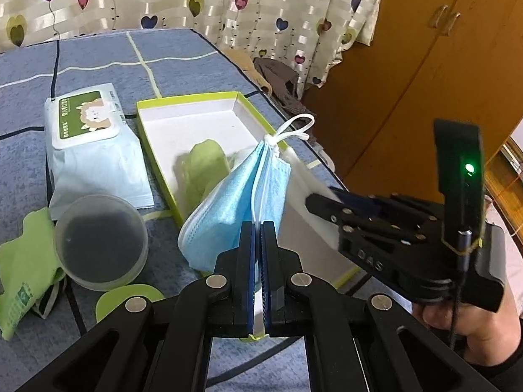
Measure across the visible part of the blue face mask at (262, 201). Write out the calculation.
Real span ≈ 3.9 cm
Edges: (232, 172), (280, 219)
Span in pixels = sqrt((280 - 232)^2 + (219 - 172)^2) = 67 px
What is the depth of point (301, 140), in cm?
37.1
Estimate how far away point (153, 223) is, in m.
0.225
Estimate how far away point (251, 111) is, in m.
0.353
